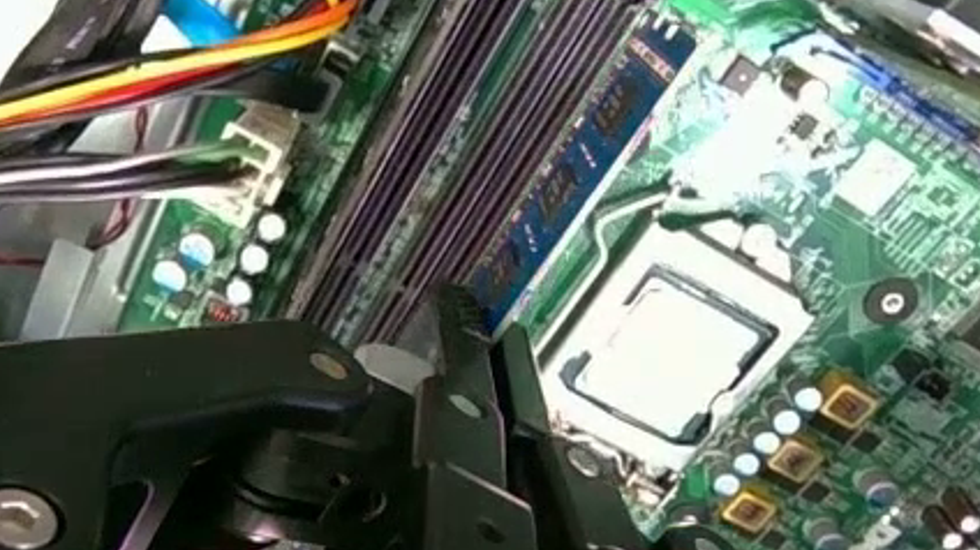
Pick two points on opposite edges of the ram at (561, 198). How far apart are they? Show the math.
Actual span ≈ 5.7 cm
Edges: (490, 308), (674, 26)
Span in the image = √((674 − 490)² + (308 − 26)²) = 337 px
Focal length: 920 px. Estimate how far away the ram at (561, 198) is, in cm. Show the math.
Depth = focal length × actual span / span in the image = 920 × 5.7 / 337 = 15.6 cm
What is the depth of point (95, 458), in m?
0.083
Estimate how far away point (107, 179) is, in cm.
15.8
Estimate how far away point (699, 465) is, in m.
0.233
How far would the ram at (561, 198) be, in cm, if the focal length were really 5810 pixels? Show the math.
Depth = focal length × actual span / span in the image = 5810 × 5.7 / 337 = 98.3 cm
